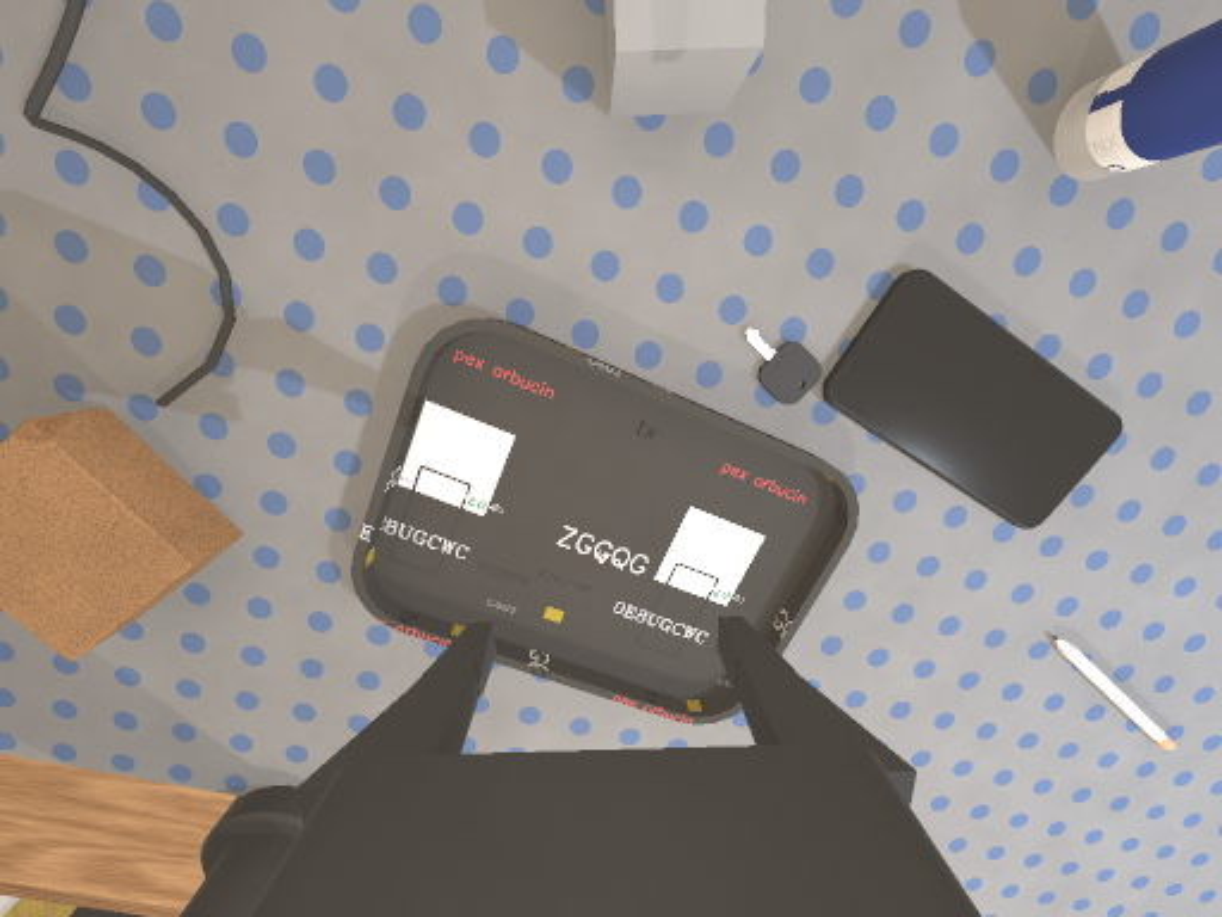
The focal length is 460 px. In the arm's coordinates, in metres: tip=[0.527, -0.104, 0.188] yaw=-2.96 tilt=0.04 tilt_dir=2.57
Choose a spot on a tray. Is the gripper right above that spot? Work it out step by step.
Tray: pixel (590, 521)
Spot straight below the gripper: (598, 496)
Offset right in the picture ≈ -0.005 m
Offset up in the picture ≈ -0.015 m
Picture right, in the arm's axes = (cos(yaw), sin(yaw)) = (cos(-2.96), sin(-2.96)) = (-0.984, -0.181)
Picture up, in the arm's axes = (-sin(yaw), cos(yaw)) = (0.181, -0.984)
Move = offset right * picture right + offset up * picture up = -0.005 * (-0.984, -0.181) + (-0.015) * (0.181, -0.984) = (0.002, 0.016) m
Goal = tip + move = (0.527, -0.104) + (0.002, 0.016) = (0.529, -0.088) m
Length of the move = sqrt(0.002^2 + 0.016^2) = 0.016 m
Lined up (within 0.02 m)? 0.016 < 0.02, so yes
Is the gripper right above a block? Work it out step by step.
Block: pixel (679, 53)
Spot straight below the gripper: (598, 496)
Offset right in the picture ≈ 0.031 m
Offset up in the picture ≈ 0.181 m
Picture right, in the arm's axes = (cos(yaw), sin(yaw)) = (cos(-2.96), sin(-2.96)) = (-0.984, -0.181)
Picture up, in the arm's axes = (-sin(yaw), cos(yaw)) = (0.181, -0.984)
Move = offset right * picture right + offset up * picture up = 0.031 * (-0.984, -0.181) + 0.181 * (0.181, -0.984) = (0.002, -0.184) m
Goal = tip + move = (0.527, -0.104) + (0.002, -0.184) = (0.529, -0.288) m
Length of the move = sqrt(0.002^2 + (-0.184)^2) = 0.184 m
Lined up (within 0.02 m)? 0.184 >= 0.02, so no
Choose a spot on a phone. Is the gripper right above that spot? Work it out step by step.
Phone: pixel (970, 402)
Spot straight below the gripper: (598, 496)
Offset right in the picture ≈ 0.198 m
Offset up in the picture ≈ 0.048 m
Picture right, in the arm's axes = (cos(yaw), sin(yaw)) = (cos(-2.96), sin(-2.96)) = (-0.984, -0.181)
Picture up, in the arm's axes = (-sin(yaw), cos(yaw)) = (0.181, -0.984)
Move = offset right * picture right + offset up * picture up = 0.198 * (-0.984, -0.181) + 0.048 * (0.181, -0.984) = (-0.186, -0.083) m
Goal = tip + move = (0.527, -0.104) + (-0.186, -0.083) = (0.341, -0.187) m
Length of the move = sqrt((-0.186)^2 + (-0.083)^2) = 0.204 m
Lined up (within 0.02 m)? 0.204 >= 0.02, so no
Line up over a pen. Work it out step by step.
Pen: pixel (1113, 693)
Spot straight below the gripper: (598, 496)
Offset right in the picture ≈ 0.334 m
Offset up in the picture ≈ -0.146 m
Picture right, in the arm's axes = (cos(yaw), sin(yaw)) = (cos(-2.96), sin(-2.96)) = (-0.984, -0.181)
Picture up, in the arm's axes = (-sin(yaw), cos(yaw)) = (0.181, -0.984)
Move = offset right * picture right + offset up * picture up = 0.334 * (-0.984, -0.181) + (-0.146) * (0.181, -0.984) = (-0.355, 0.083) m
Goal = tip + move = (0.527, -0.104) + (-0.355, 0.083) = (0.172, -0.021) m
Length of the move = sqrt((-0.355)^2 + 0.083^2) = 0.365 m
Lined up already (within 0.02 m)? 0.365 >= 0.02, so no
